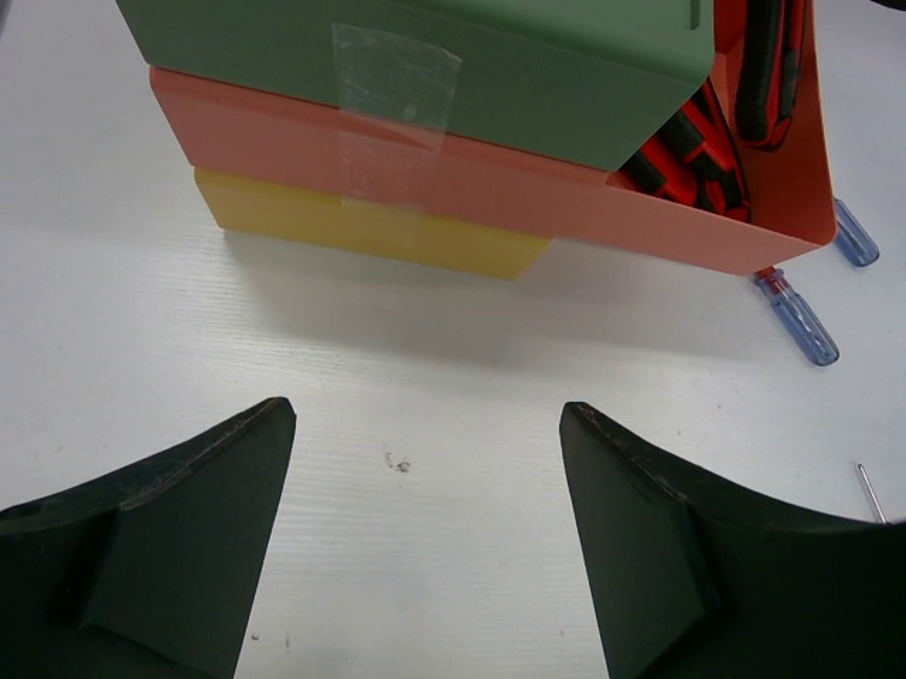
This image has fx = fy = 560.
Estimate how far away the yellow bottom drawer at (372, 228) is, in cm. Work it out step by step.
Physical size ≈ 19.5 cm
Opposite edges: (203, 197), (536, 260)
Size in pixels = √((536 - 203)² + (260 - 197)²) = 339 px
Distance from the camera = focal length · physical size / size in pixels = 560 · 19.5 / 339 = 32.2 cm
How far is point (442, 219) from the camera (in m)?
0.301
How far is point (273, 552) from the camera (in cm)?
31.7
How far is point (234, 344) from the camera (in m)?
0.338
